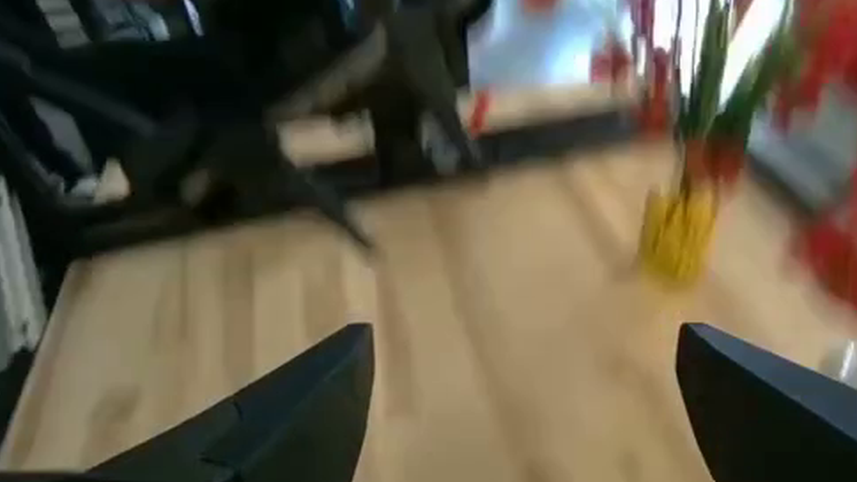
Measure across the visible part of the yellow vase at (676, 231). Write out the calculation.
Physical span ≈ 6.0 cm
Edges: (643, 225), (711, 238)
Span in pixels = √((711 − 643)² + (238 − 225)²) = 69 px
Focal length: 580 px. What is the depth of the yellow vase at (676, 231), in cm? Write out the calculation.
Depth = focal length × physical span / span in pixels = 580 × 6.0 / 69 = 50.4 cm
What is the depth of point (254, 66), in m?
0.249
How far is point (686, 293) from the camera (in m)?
0.513
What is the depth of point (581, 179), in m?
0.643
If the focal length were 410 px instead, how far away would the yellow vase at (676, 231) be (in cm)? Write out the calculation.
Depth = focal length × physical span / span in pixels = 410 × 6.0 / 69 = 35.7 cm
